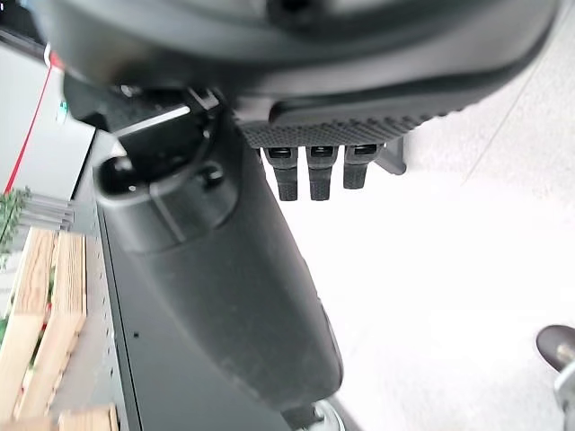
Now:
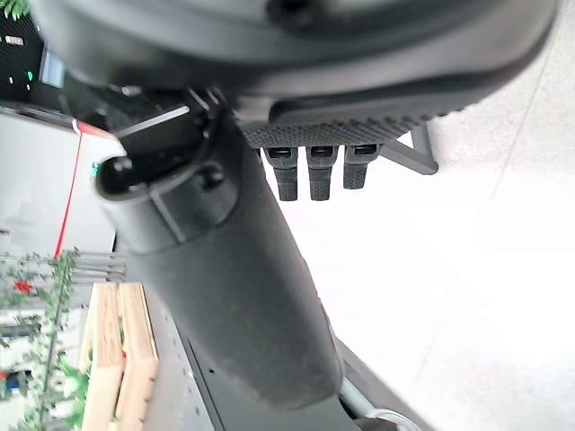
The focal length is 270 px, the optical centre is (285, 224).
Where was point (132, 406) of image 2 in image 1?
[53, 357]
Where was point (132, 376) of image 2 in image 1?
[55, 328]
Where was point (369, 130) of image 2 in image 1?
on the gripper
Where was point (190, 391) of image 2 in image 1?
[108, 351]
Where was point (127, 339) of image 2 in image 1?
[55, 290]
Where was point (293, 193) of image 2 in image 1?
on the gripper
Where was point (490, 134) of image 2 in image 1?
[460, 144]
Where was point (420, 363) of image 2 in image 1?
[350, 355]
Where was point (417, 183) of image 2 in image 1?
[383, 181]
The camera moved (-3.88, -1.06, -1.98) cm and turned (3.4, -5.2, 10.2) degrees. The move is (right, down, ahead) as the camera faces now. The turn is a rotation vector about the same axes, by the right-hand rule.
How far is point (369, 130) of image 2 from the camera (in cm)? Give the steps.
In image 1: it moves with the camera, so can't triangulate
Estimated depth ≈ 7.3 cm
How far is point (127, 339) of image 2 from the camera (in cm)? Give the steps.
In image 1: (55, 290)
Lens distortion: small
Corrected for the turn = (55, 290) rotated by (-3.4, 5.2, -10.2) degrees = (106, 338)
Parallax in x = 106 - 127 = -21 px
Pixels from centre = 106 - 285 = -179 px
Depth = (focal length · move right - pixels from centre · move ahead) / parallax = (270 · (-3.88) - (-179) · (-1.98)) / (-21) = (-1047.6 - 354.42) / (-21) = -1402.02 / (-21) = 66.8 cm
